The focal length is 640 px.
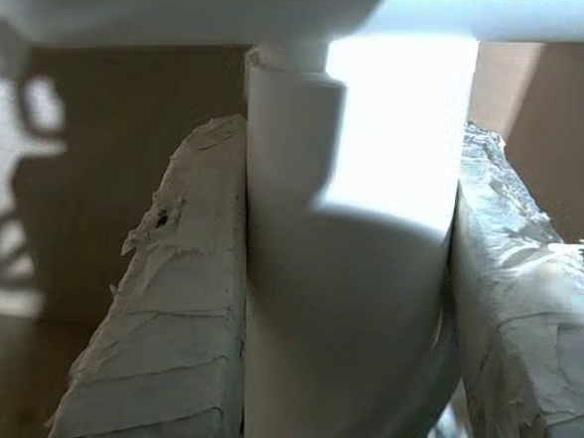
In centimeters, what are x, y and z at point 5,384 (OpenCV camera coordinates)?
(-9.4, 5.4, 21.2)

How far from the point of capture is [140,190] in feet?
0.857

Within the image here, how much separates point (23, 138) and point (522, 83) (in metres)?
0.221

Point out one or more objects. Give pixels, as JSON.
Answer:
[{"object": "handle", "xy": [347, 264]}]

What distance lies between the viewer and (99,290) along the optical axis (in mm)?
267

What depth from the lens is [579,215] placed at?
0.261m

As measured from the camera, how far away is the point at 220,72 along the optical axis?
0.259m

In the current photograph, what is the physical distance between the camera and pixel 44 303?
0.854 ft

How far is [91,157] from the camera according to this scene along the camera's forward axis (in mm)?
251

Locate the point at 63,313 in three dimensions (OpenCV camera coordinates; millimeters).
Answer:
(-94, 38, 263)

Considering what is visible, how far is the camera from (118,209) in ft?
0.856

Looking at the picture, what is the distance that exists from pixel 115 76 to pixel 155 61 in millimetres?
17

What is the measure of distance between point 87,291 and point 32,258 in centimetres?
2.6

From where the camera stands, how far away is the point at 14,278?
0.837ft
